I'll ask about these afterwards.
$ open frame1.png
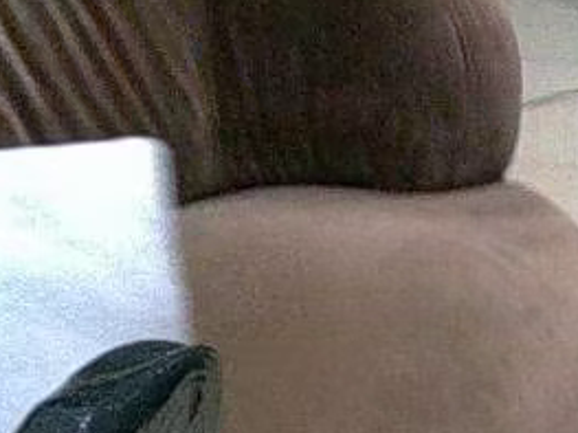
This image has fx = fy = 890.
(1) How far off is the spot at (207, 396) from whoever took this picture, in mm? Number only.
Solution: 102
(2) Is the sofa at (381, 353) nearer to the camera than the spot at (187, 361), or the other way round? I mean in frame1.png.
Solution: spot at (187, 361)
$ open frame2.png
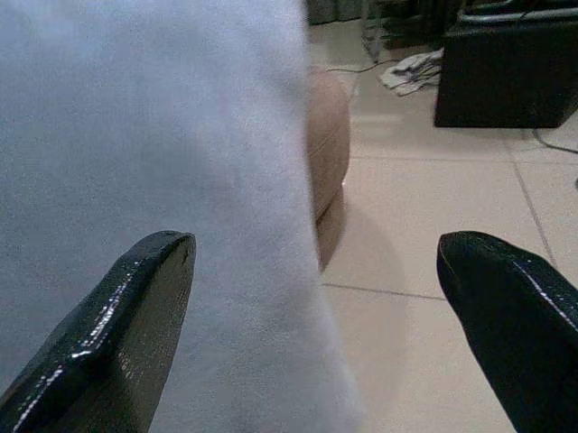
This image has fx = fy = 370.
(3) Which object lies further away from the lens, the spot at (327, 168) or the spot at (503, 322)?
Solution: spot at (327, 168)
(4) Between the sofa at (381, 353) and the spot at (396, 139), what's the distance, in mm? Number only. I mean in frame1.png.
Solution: 298
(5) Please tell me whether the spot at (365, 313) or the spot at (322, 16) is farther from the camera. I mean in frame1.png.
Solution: spot at (322, 16)
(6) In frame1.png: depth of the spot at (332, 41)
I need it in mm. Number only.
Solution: 885
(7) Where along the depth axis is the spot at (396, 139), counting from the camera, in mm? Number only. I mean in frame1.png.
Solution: 888
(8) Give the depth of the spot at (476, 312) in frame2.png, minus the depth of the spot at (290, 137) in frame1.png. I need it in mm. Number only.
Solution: -846
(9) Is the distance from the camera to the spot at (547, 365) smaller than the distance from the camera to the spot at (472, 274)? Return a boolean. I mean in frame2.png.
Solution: True
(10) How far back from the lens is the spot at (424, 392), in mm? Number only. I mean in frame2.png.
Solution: 584
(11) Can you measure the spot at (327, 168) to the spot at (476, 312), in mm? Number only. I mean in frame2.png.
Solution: 575
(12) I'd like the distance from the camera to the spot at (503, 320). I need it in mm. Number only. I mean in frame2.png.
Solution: 77
